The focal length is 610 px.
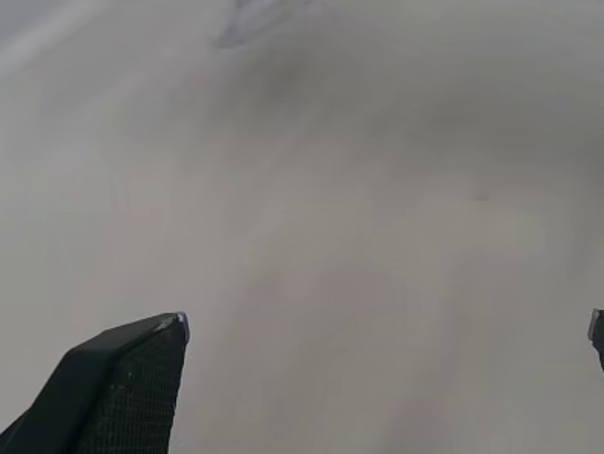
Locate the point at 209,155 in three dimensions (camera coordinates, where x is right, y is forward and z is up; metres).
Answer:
(-0.041, 0.278, 0.032)

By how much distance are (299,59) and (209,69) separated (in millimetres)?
47

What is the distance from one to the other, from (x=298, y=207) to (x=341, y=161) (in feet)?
0.12

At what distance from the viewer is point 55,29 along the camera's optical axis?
33.1 centimetres

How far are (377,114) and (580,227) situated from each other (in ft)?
0.36

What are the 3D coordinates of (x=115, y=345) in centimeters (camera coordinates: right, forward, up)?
(-2.4, 8.0, -1.6)

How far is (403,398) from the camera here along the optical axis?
0.20m

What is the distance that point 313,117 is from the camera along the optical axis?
0.979 feet

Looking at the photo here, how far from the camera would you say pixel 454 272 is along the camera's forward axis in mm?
242

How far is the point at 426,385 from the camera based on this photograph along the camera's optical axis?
205 mm

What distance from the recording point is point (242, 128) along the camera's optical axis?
0.955ft

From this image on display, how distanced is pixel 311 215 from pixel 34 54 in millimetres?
169

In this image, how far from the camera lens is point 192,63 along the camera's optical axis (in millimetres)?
318

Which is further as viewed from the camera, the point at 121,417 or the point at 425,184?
the point at 425,184

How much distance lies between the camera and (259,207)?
260 mm

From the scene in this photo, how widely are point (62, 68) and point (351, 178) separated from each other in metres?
0.15

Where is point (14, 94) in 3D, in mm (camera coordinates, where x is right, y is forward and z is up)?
(-134, 298, 62)

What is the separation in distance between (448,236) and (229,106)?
0.12 meters

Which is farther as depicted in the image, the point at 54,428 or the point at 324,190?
the point at 324,190

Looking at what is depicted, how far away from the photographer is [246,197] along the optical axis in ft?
0.86
